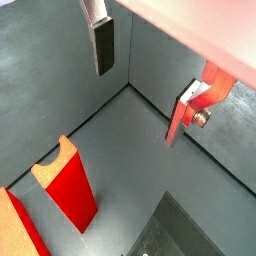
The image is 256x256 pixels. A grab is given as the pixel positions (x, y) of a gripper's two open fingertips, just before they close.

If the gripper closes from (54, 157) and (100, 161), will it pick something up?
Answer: Yes

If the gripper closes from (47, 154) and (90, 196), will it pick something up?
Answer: Yes

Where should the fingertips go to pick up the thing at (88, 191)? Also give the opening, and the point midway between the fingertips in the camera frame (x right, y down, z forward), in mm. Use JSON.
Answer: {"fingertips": [[34, 209], [91, 151]], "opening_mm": 66, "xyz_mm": [-59, 36, 155]}

